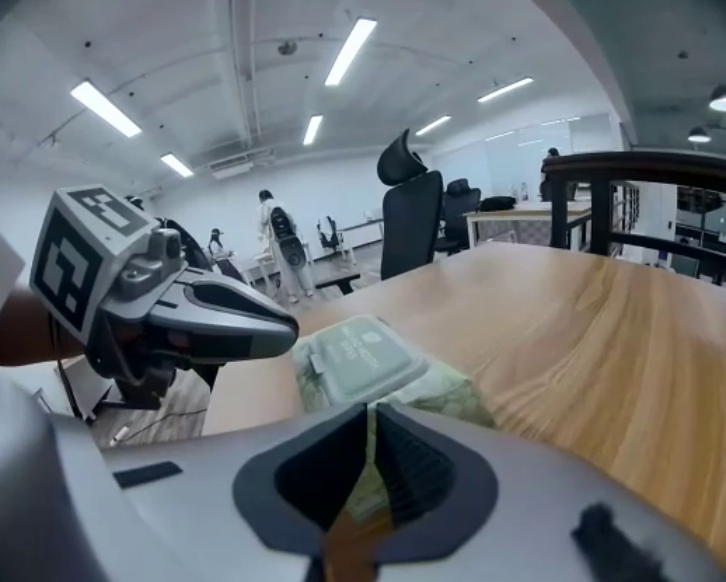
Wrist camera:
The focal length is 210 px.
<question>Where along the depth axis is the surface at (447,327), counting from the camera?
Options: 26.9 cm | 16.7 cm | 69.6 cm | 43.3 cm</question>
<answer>26.9 cm</answer>
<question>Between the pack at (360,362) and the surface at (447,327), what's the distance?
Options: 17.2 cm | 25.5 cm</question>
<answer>17.2 cm</answer>
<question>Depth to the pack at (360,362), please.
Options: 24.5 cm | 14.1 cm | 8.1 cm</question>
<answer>14.1 cm</answer>
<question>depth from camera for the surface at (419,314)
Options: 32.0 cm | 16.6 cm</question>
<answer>32.0 cm</answer>
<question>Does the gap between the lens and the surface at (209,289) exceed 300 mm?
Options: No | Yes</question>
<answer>No</answer>
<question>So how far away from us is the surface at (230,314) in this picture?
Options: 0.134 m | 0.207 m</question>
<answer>0.134 m</answer>
